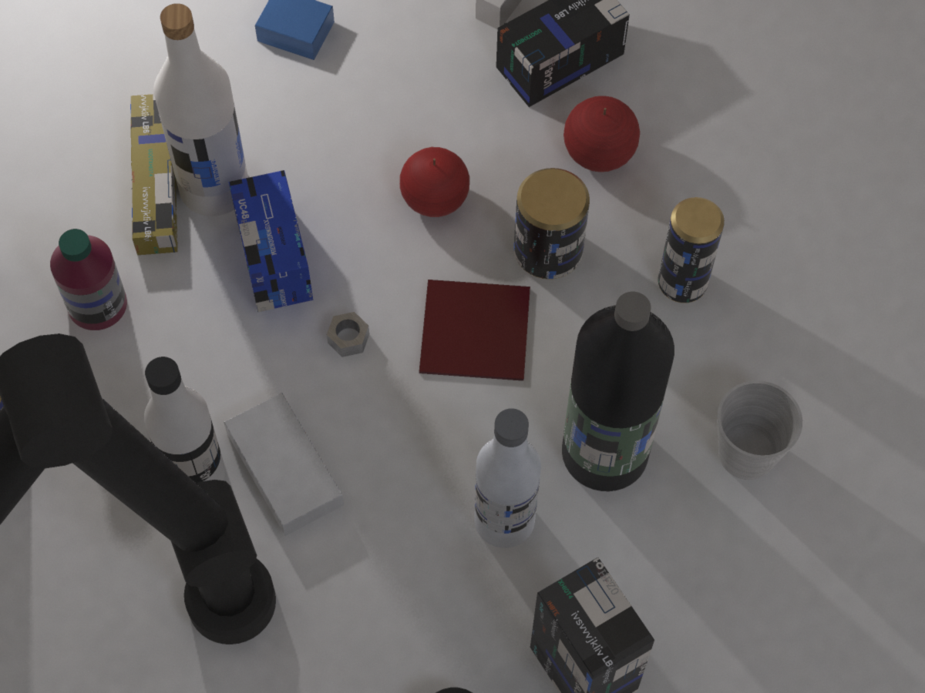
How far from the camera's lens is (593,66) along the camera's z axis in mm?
2001

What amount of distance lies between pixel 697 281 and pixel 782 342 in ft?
0.370

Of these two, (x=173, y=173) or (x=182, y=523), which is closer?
(x=182, y=523)

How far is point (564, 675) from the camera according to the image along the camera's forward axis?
1631 millimetres

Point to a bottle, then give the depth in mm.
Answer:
(507, 483), 1620 mm

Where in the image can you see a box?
(271, 241)

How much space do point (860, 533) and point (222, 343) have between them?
67.6 centimetres

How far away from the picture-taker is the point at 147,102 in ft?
6.385

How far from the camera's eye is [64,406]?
3.974 feet

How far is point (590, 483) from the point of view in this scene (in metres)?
1.772

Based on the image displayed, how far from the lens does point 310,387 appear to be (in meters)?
1.832

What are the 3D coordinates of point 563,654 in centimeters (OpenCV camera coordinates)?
(9.0, 27.6, 159.4)

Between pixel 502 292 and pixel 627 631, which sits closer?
pixel 627 631

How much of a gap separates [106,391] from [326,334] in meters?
0.232

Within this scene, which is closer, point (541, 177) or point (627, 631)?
point (627, 631)

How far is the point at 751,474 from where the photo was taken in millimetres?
1769

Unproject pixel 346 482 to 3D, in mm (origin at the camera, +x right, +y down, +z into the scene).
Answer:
(-116, 136, 1786)

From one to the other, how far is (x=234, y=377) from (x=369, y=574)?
0.257 m

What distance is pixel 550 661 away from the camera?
5.428ft
